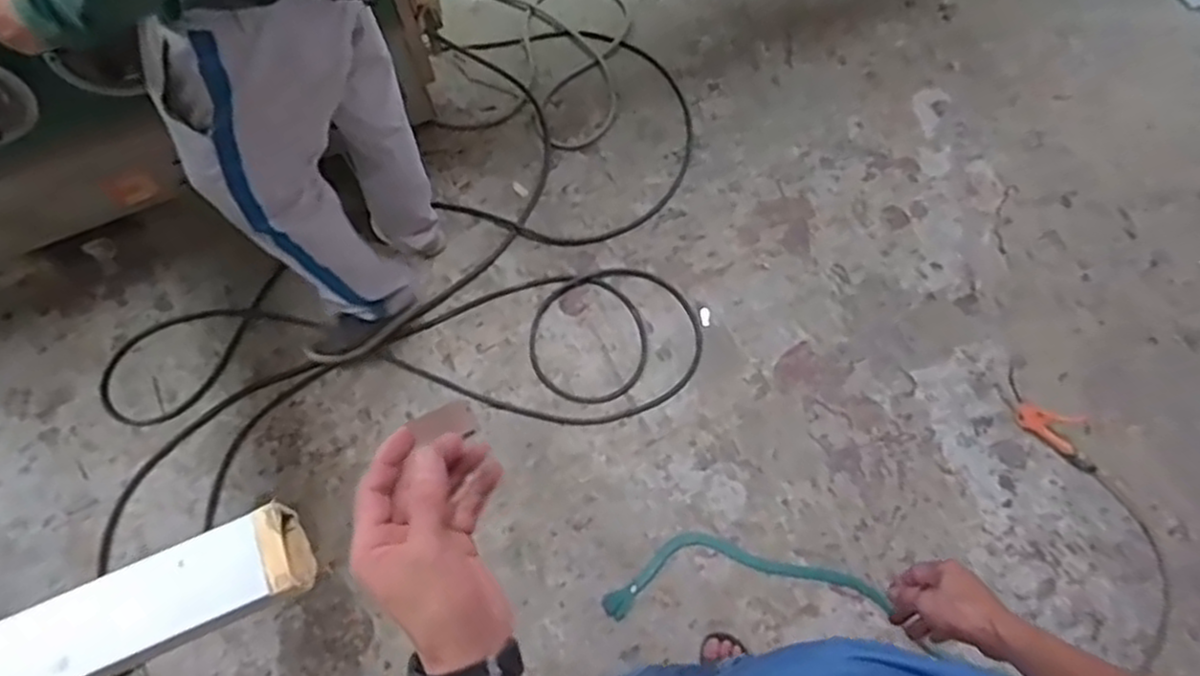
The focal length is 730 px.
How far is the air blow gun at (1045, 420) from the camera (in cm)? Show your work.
Opposite edges: (1010, 362), (1094, 472)
Physical size ≈ 28.9 cm
Size in pixels = sqrt((1094 - 1010)^2 + (472 - 362)^2) = 138 px
Distance = focal length * physical size / size in pixels = 730 * 28.9 / 138 = 152.9 cm
